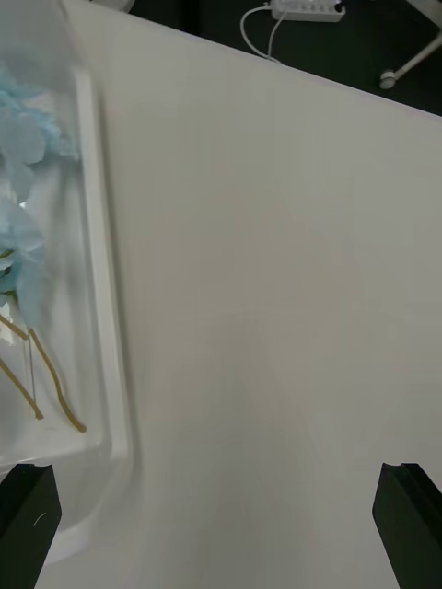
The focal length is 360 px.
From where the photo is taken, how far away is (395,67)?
1.523 m

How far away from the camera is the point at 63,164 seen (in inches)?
12.37

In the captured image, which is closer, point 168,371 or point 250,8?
point 168,371

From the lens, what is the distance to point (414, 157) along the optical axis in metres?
0.479

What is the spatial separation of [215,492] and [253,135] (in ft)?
1.235

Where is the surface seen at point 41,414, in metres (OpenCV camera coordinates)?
(-0.147, 0.100, 0.298)

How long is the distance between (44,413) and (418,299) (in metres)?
0.436

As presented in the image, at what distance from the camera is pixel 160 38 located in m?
0.380

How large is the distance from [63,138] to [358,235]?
0.333 m

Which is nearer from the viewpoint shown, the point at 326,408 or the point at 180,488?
the point at 180,488

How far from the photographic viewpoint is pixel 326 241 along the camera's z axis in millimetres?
418

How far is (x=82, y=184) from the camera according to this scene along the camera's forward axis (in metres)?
0.310

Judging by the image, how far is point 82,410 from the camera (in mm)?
316

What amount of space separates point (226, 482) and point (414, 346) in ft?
0.911

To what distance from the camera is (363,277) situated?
1.407ft

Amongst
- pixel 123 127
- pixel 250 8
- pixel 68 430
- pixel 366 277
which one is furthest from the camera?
pixel 250 8

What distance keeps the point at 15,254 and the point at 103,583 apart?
0.936ft

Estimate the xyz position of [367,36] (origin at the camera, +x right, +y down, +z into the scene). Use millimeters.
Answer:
(623, -1084, 1493)

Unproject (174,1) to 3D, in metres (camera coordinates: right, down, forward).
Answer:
(-0.153, -1.012, 1.228)

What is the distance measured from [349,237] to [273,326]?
148 mm

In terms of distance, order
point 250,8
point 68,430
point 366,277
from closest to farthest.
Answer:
point 68,430 → point 366,277 → point 250,8

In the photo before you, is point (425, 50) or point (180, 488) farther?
point (425, 50)

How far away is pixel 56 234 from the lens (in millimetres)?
314
